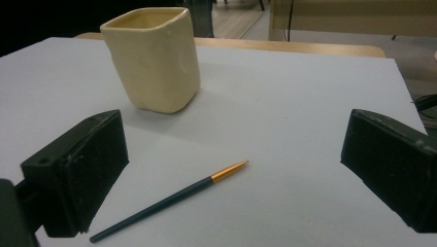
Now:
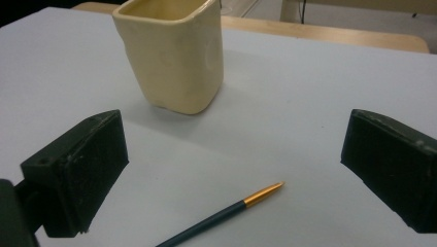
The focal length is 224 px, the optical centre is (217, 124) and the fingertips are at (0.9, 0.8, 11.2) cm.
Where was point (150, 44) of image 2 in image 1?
[131, 50]
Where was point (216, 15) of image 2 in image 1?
[188, 27]
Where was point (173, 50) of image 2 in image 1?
[150, 54]
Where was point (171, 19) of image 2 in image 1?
[148, 27]
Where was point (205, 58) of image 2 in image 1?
[179, 61]
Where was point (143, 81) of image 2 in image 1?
[128, 85]
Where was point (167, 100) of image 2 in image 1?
[148, 101]
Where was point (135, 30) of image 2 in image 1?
[118, 39]
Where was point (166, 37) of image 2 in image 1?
[143, 43]
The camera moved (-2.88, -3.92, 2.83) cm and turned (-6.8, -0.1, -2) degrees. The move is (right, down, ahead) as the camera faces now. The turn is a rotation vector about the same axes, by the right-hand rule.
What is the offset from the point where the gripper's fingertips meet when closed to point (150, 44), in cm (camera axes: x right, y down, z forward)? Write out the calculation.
Match in image 1: (131, 50)
Lens distortion: small
With the camera's turn undone = (131, 50) rotated by (6.8, 0.1, 2) degrees = (130, 16)
Shift in y = 16 - 44 = -28 px
Pixels from centre = 16 - 124 = -108 px
Depth = (focal length · move down - pixels from centre · move ahead) / shift = (224 · (-3.92) - (-108) · 2.83) / (-28) = (-878.08 - (-305.64)) / (-28) = -572.44 / (-28) = 20.4 cm
Right of the camera = (x - centre x) · depth / focal length = (150 - 217) · 20.4 / 224 = -6.1 cm
Down from the camera = (y - centre y) · depth / focal length = (44 - 124) · 20.4 / 224 = -7.3 cm
Offset = (right, down, depth) - fingertips = (-6.1, -7.3, 20.4) - (0.9, 0.8, 11.2) = (-7.0, -8.1, 9.2) cm
Between the fingers? no
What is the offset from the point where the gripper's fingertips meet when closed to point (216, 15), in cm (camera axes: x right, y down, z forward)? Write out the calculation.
Match in image 1: (188, 27)
Lens distortion: small
With the camera's turn undone = (188, 27) rotated by (6.8, 0.1, 2) degrees = (191, -7)
Shift in x = 191 - 216 = -25 px
Pixels from centre = 191 - 217 = -26 px
Depth = (focal length · move right - pixels from centre · move ahead) / shift = (224 · (-2.88) - (-26) · 2.83) / (-25) = (-645.12 - (-73.58)) / (-25) = -571.54 / (-25) = 22.9 cm
Right of the camera = (x - centre x) · depth / focal length = (216 - 217) · 22.9 / 224 = -0.1 cm
Down from the camera = (y - centre y) · depth / focal length = (15 - 124) · 22.9 / 224 = -11.1 cm
Offset = (right, down, depth) - fingertips = (-0.1, -11.1, 22.9) - (0.9, 0.8, 11.2) = (-1.0, -11.9, 11.7) cm
Between the fingers? no
